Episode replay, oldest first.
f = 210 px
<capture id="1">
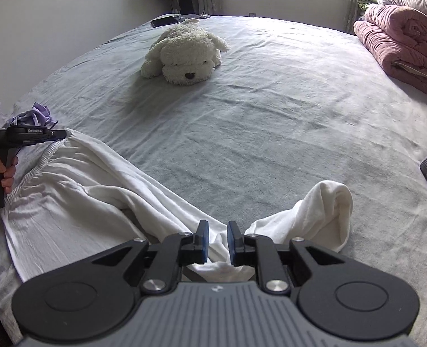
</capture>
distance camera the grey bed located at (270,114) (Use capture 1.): about 341 millimeters
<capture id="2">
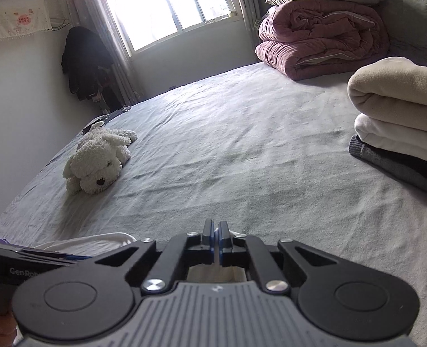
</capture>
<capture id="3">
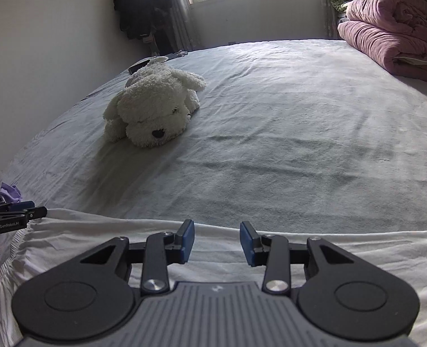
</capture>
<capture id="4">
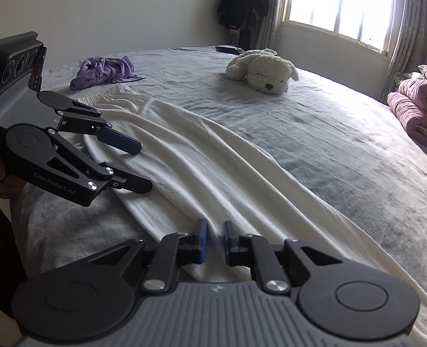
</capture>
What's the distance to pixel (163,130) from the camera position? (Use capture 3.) about 337 millimeters
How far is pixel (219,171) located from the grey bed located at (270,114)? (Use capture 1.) about 153 millimeters
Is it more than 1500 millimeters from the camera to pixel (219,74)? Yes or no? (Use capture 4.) no
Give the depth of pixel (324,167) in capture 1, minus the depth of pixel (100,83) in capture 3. -1480 millimeters
